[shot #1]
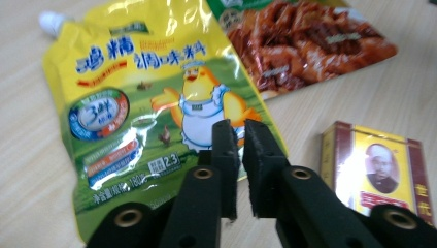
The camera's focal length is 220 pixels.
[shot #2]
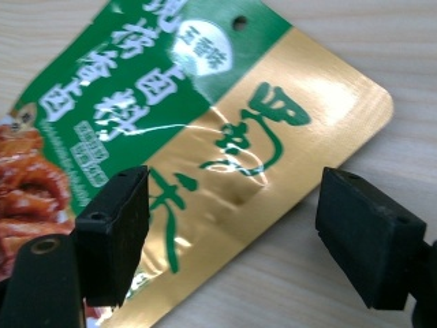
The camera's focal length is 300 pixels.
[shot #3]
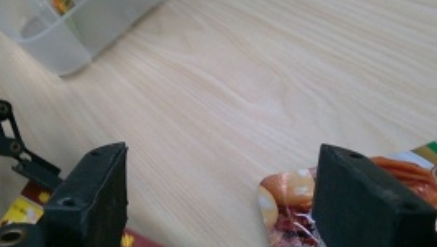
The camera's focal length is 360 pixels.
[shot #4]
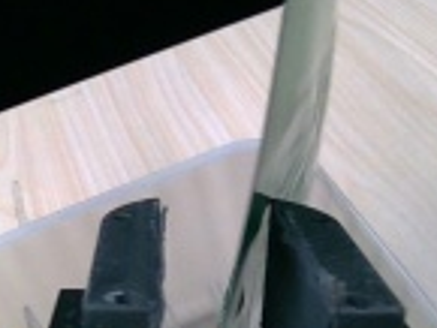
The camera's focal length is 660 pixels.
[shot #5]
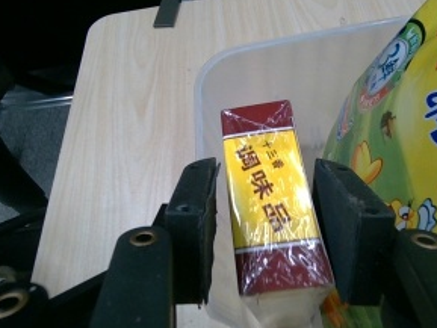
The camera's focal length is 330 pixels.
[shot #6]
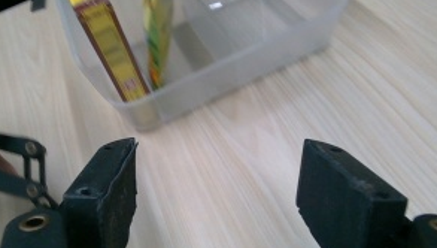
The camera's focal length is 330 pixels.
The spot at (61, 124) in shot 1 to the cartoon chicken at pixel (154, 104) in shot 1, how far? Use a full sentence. The direct distance between the spot at (61, 124) in shot 1 and the cartoon chicken at pixel (154, 104) in shot 1 works out to 0.069 metres.
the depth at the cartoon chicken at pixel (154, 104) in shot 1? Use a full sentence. The depth of the cartoon chicken at pixel (154, 104) in shot 1 is 0.153 metres.
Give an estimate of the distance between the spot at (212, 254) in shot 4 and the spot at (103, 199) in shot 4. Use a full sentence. The Euclidean distance from the spot at (212, 254) in shot 4 to the spot at (103, 199) in shot 4 measures 0.065 metres.
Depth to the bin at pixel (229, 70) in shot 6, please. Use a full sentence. Judging by eye, the bin at pixel (229, 70) in shot 6 is 0.277 metres from the camera.
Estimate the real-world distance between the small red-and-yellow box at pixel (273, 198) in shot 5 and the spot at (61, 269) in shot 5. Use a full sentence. The Euclidean distance from the small red-and-yellow box at pixel (273, 198) in shot 5 to the spot at (61, 269) in shot 5 measures 0.196 metres.
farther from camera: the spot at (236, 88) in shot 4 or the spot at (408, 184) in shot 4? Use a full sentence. Of the spot at (236, 88) in shot 4 and the spot at (408, 184) in shot 4, the one with the larger depth is the spot at (236, 88) in shot 4.
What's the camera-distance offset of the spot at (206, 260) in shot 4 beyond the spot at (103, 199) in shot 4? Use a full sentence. Relative to the camera, the spot at (206, 260) in shot 4 is deeper than the spot at (103, 199) in shot 4 by 0.045 metres.
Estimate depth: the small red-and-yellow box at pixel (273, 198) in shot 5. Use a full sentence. Relative to the camera, the small red-and-yellow box at pixel (273, 198) in shot 5 sits at a depth of 0.086 metres.
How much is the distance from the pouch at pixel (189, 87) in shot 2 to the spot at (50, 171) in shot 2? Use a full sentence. The 3D distance between the pouch at pixel (189, 87) in shot 2 and the spot at (50, 171) in shot 2 comes to 0.083 metres.
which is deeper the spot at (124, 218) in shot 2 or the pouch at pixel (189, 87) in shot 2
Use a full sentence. Between the spot at (124, 218) in shot 2 and the pouch at pixel (189, 87) in shot 2, the one lying at greater depth is the pouch at pixel (189, 87) in shot 2.
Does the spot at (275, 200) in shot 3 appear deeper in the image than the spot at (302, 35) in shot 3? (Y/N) N
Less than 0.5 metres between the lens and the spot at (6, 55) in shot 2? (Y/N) Y
